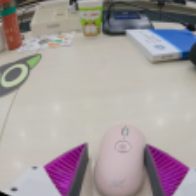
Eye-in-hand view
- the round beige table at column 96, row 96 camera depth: 28.3 cm.
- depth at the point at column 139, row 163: 14.7 cm.
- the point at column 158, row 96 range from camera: 27.3 cm.
